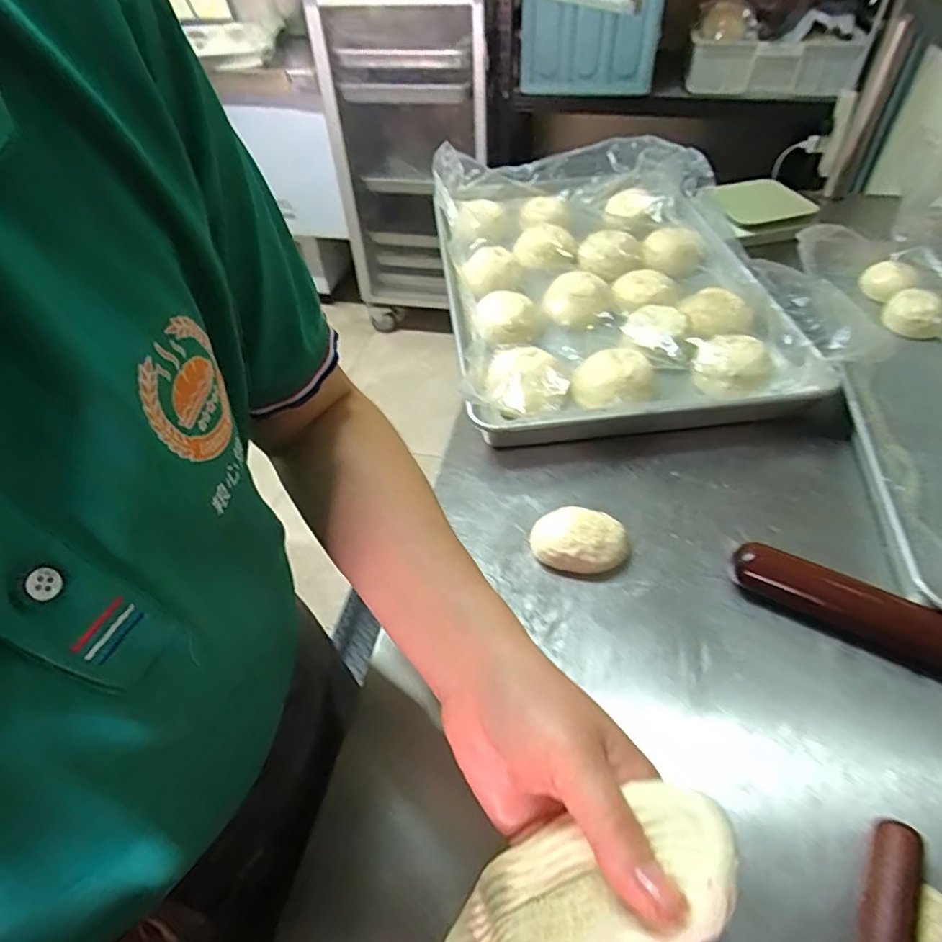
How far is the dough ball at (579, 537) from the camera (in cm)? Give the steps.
Edge pixels: (528, 542), (629, 542)
Real size ≈ 9.1 cm
Size in pixels = 629 - 528 = 101 px
Focal length ≈ 580 px
Depth = focal length × real size / size in pixels = 580 × 9.1 / 101 = 52.3 cm
